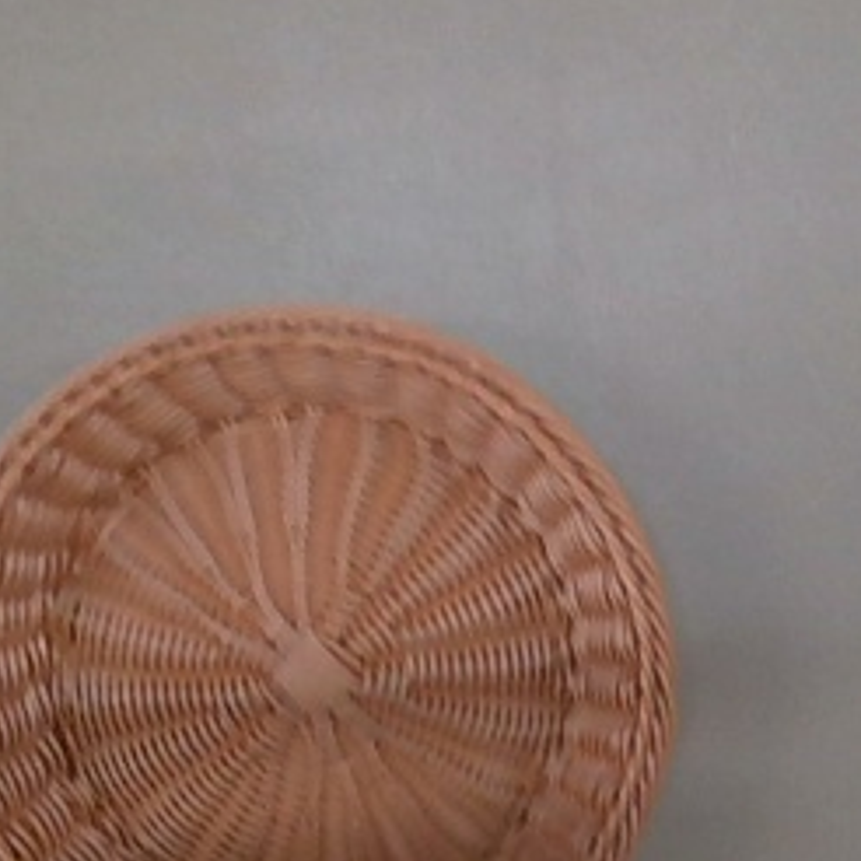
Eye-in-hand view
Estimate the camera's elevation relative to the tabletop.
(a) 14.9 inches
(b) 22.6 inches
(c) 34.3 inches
b

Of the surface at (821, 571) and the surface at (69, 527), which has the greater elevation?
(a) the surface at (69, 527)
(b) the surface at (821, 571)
a

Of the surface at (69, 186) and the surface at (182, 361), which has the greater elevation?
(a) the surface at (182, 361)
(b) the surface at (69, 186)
a

